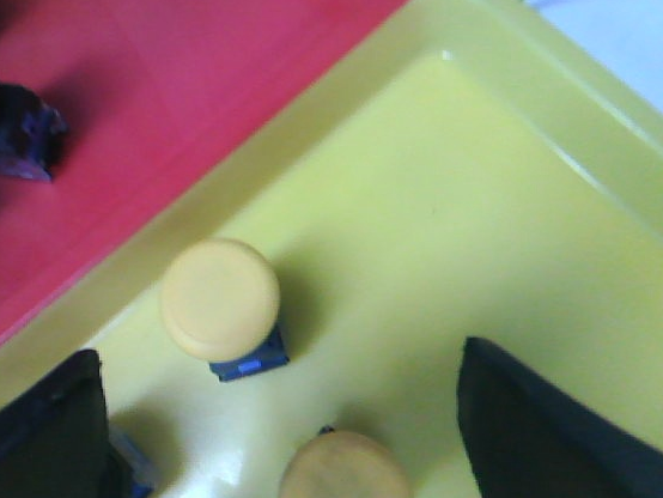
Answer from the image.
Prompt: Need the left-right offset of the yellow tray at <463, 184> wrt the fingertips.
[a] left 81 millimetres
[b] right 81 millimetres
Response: [b] right 81 millimetres

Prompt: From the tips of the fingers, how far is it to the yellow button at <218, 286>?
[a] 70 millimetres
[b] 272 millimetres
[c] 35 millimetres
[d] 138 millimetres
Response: [a] 70 millimetres

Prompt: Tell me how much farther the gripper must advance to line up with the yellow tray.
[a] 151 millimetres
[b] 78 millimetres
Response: [a] 151 millimetres

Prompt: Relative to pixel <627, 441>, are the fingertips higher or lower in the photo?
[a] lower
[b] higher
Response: [b] higher

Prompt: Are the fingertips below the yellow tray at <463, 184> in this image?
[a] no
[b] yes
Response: [b] yes

